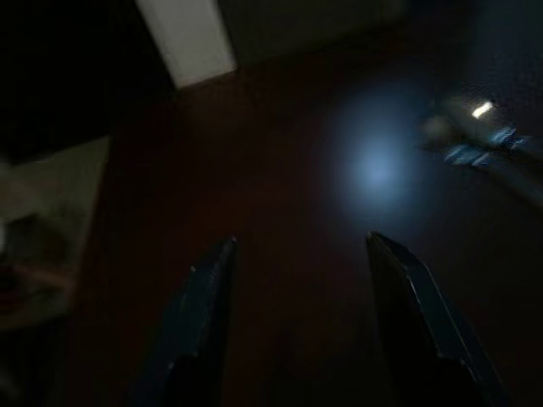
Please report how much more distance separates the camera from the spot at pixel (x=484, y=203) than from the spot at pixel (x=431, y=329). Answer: ~18.8 cm.
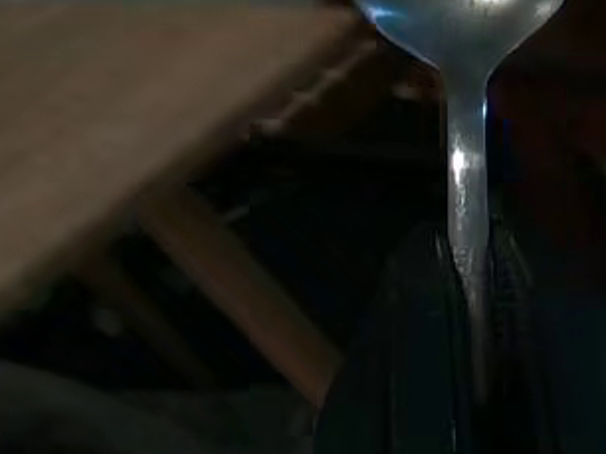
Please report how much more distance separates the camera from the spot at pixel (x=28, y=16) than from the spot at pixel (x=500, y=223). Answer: ~82.6 cm.
